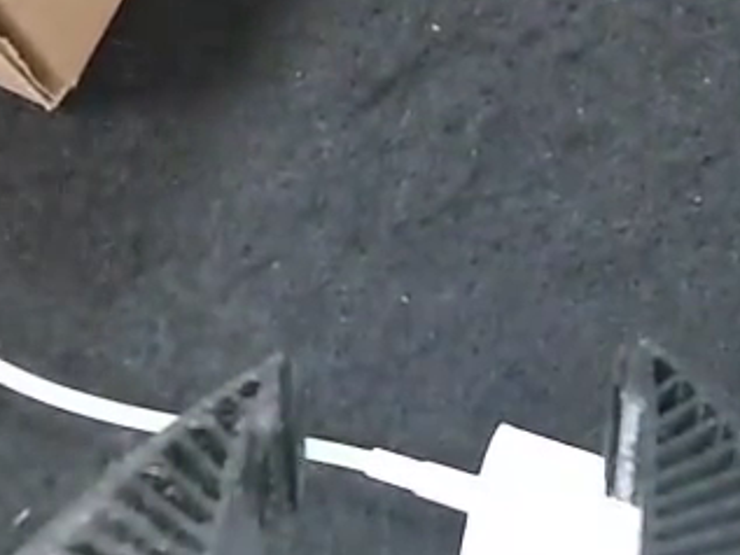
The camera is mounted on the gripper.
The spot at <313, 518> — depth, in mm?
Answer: 169 millimetres
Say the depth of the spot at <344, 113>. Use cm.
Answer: 18.1 centimetres
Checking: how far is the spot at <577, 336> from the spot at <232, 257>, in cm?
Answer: 5.9 centimetres
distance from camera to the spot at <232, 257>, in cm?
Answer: 17.7 centimetres
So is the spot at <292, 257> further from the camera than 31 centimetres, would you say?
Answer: no
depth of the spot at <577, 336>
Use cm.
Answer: 17.3 centimetres
